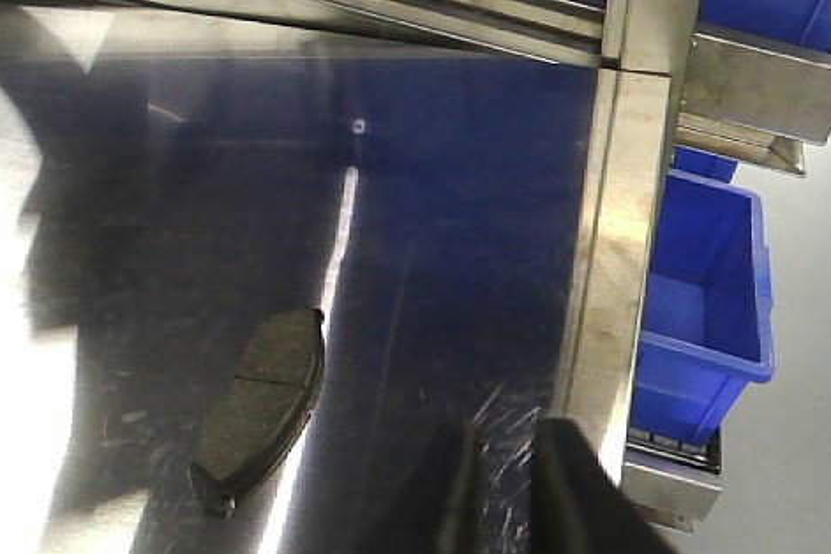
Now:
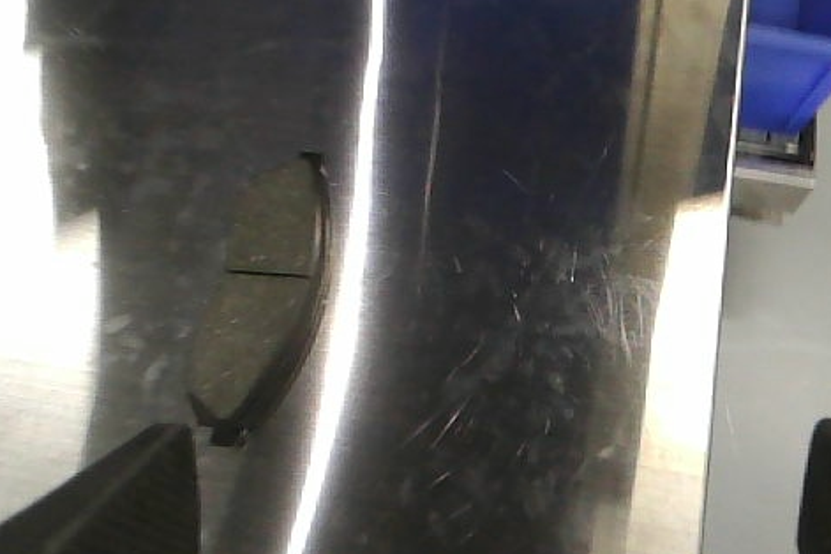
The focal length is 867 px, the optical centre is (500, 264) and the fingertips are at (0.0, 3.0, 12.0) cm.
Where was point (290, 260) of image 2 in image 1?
[290, 373]
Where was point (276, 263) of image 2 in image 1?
[278, 374]
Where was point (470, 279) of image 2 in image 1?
[430, 404]
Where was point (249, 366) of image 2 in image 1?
[247, 443]
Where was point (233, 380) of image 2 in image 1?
[232, 452]
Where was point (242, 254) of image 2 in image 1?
[251, 367]
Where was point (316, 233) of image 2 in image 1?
[312, 357]
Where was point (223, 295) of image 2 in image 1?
[231, 393]
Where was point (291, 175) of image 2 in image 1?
[298, 317]
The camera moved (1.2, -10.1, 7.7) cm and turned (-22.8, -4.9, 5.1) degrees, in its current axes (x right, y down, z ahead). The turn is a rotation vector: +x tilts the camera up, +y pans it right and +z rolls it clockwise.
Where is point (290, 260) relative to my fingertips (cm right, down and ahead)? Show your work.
Same point in image 1: (290, 373)
Lens distortion: small
Corrected for the turn = (290, 373) rotated by (22.8, 4.9, -5.1) degrees = (358, 38)
Shift in y = 38 - 260 = -222 px
Pixels from centre = 38 - 264 = -226 px
Depth = (focal length × move down - pixels from centre × move ahead) / shift = (867 × (-10.1) - (-226) × 7.7) / (-222) = (-8756.7 - (-1740.2)) / (-222) = -7016.5 / (-222) = 31.6 cm
Right of the camera = (x - centre x) × depth / focal length = (290 - 500) × 31.6 / 867 = -7.7 cm
Down from the camera = (y - centre y) × depth / focal length = (260 - 264) × 31.6 / 867 = -0.1 cm
From the fingertips = (right, down, depth) - fingertips = (-7.7, -0.1, 31.6) - (0.0, 3.0, 12.0) = (-7.7, -3.1, 19.6) cm
Between the fingers? no
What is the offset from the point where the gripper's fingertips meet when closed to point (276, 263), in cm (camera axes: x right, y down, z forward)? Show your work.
Same point in image 1: (278, 374)
Lens distortion: small
Corrected for the turn = (278, 374) rotated by (22.8, 4.9, -5.1) degrees = (347, 40)
Shift in y = 40 - 263 = -223 px
Pixels from centre = 40 - 264 = -224 px
Depth = (focal length × move down - pixels from centre × move ahead) / shift = (867 × (-10.1) - (-224) × 7.7) / (-223) = (-8756.7 - (-1724.8)) / (-223) = -7031.9 / (-223) = 31.5 cm
Right of the camera = (x - centre x) × depth / focal length = (276 - 500) × 31.5 / 867 = -8.1 cm
Down from the camera = (y - centre y) × depth / focal length = (263 - 264) × 31.5 / 867 = 0.0 cm
From the fingertips = (right, down, depth) - fingertips = (-8.1, 0.0, 31.5) - (0.0, 3.0, 12.0) = (-8.1, -3.0, 19.5) cm
Between the fingers? no
